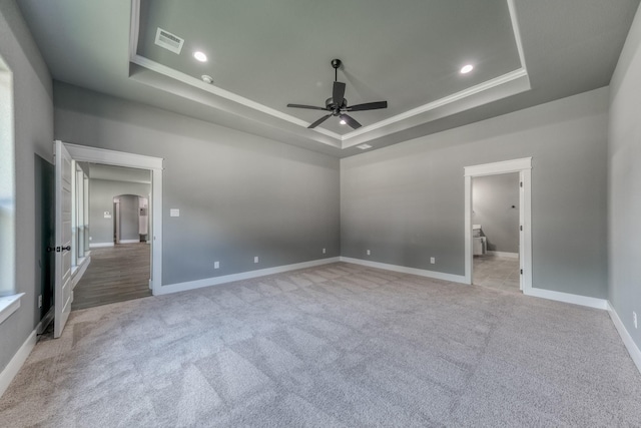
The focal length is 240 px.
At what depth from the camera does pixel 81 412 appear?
149 centimetres

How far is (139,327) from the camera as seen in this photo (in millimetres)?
2650

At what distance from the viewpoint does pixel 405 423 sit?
1408 mm

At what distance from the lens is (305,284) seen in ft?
14.2

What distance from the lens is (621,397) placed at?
5.29 feet

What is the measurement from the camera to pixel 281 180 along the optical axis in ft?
17.5

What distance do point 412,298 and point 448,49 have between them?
126 inches

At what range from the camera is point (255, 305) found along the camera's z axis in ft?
10.8

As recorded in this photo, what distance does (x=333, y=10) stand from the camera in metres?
2.21

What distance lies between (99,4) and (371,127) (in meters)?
4.16

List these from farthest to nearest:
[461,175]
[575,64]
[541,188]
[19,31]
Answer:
1. [461,175]
2. [541,188]
3. [575,64]
4. [19,31]

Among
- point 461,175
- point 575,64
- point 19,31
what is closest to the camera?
point 19,31

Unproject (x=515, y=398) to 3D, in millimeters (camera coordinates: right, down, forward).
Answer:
(1284, 1215, 1608)

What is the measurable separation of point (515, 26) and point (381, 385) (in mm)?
3246

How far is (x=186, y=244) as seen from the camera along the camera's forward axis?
4.04 m

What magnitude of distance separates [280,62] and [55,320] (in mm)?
3609

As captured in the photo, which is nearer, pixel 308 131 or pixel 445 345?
pixel 445 345

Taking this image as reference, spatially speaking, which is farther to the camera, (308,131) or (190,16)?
(308,131)

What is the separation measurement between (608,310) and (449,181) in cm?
266

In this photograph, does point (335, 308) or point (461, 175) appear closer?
point (335, 308)

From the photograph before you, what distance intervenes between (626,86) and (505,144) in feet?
5.19

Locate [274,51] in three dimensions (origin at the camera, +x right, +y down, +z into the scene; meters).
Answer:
(-0.52, -1.84, 2.77)

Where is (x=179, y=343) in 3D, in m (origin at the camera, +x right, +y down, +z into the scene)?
(-1.34, 1.23, 2.32)
